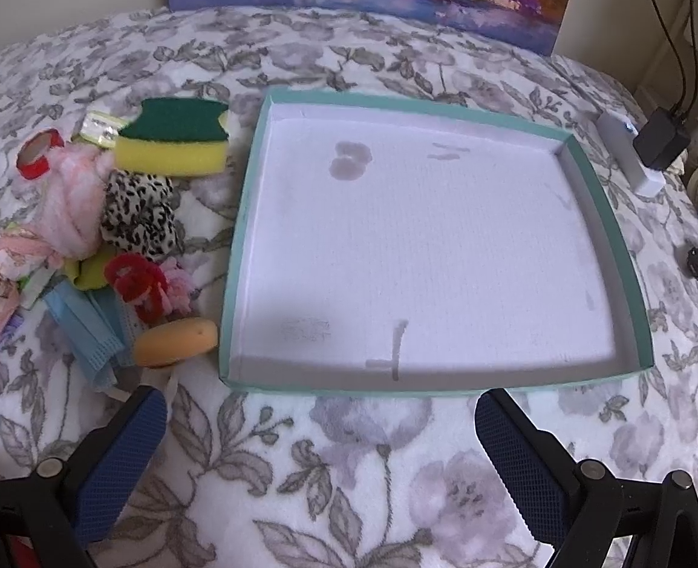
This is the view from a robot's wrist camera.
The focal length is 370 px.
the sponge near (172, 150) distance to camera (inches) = 8.1
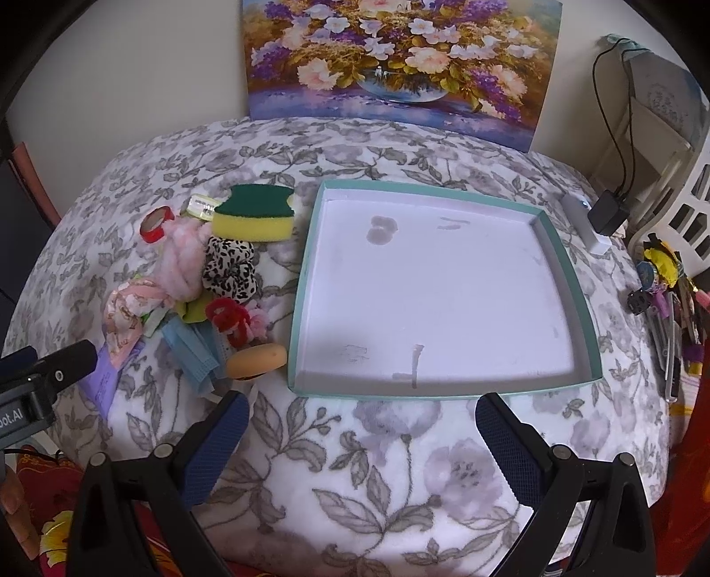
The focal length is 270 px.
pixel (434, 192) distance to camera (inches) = 11.8
